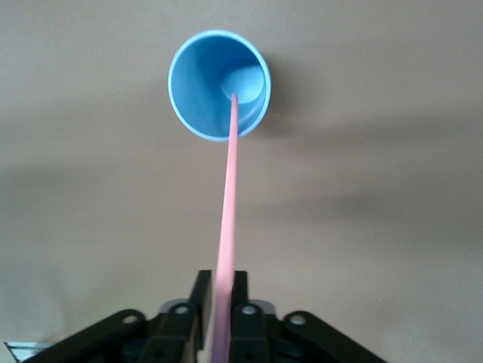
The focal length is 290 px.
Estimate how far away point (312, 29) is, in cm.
28.4
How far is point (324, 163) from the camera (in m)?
0.333
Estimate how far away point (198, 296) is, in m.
0.133
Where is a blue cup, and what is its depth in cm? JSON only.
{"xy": [216, 64], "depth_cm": 28.8}
